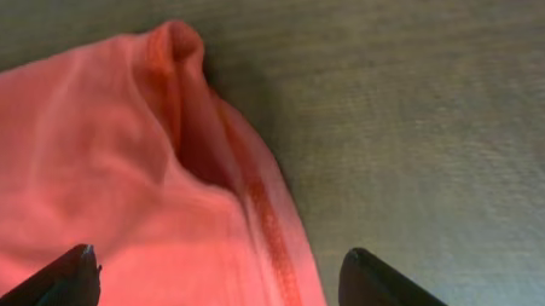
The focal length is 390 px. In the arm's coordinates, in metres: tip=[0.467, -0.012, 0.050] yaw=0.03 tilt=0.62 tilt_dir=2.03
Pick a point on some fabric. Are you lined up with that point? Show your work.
Fabric: pixel (83, 149)
Spot straight below the gripper: (260, 233)
Error right in the image: about -0.077 m
Error up in the image: about 0.031 m
Image right, in the arm's axes = (cos(yaw), sin(yaw)) = (cos(0.03), sin(0.03)) = (1.000, 0.030)
Image up, in the arm's axes = (-sin(yaw), cos(yaw)) = (-0.030, 1.000)
Move = error right * image right + error up * image up = -0.077 * (1.000, 0.030) + 0.031 * (-0.030, 1.000) = (-0.078, 0.029) m
Target = tip + move = (0.467, -0.012) + (-0.078, 0.029) = (0.389, 0.017) m
Distance to move = sqrt((-0.078)^2 + 0.029^2) = 0.083 m
Lined up (within 0.02 m)? 0.083 >= 0.02, so no
